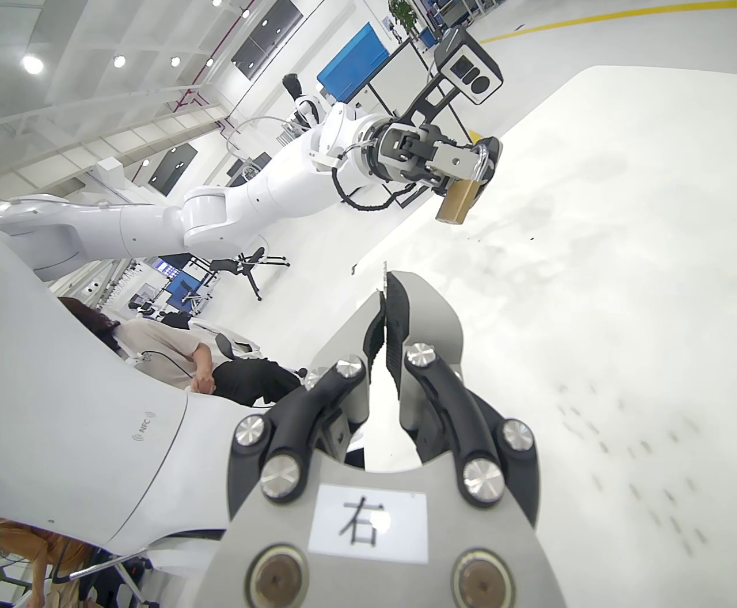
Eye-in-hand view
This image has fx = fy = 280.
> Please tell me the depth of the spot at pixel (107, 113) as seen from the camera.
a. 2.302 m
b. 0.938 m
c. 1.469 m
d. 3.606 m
d
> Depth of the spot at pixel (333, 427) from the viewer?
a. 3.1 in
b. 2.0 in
a
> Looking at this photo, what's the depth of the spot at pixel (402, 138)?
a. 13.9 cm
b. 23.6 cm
b
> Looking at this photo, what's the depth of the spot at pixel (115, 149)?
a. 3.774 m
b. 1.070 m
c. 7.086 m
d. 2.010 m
a
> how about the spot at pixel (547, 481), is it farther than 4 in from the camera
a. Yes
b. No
a
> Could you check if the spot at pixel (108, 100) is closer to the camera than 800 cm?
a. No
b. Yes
b
